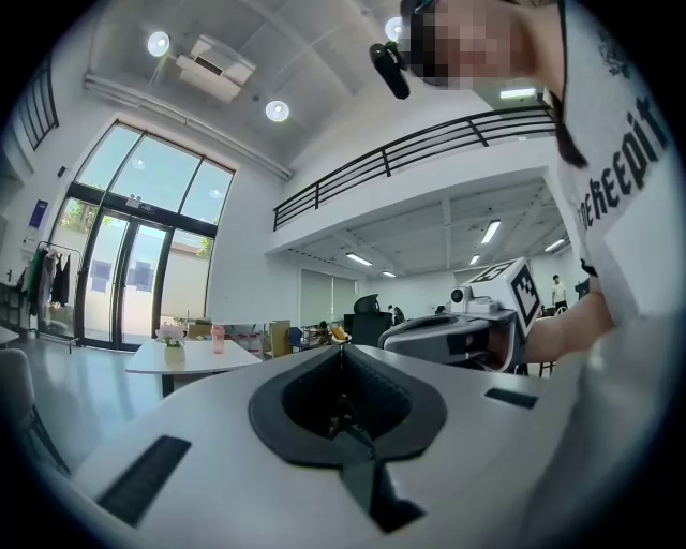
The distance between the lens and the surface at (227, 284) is 2.97m.
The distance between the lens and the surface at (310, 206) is 3.28m.
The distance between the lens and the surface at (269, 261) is 3.83m.
